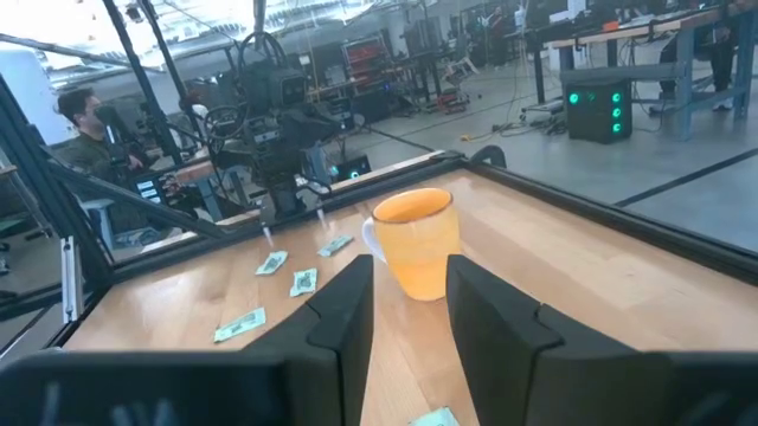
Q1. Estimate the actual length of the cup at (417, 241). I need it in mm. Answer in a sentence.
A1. Measured along its longest side, the cup at (417, 241) is about 122 mm.

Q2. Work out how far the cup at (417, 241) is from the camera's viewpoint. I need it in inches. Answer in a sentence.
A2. The cup at (417, 241) has a depth from the camera of 14.8 in.

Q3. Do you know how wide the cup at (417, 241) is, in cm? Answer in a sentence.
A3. To fit around the cup at (417, 241), the fingers should spread 8.0 cm.

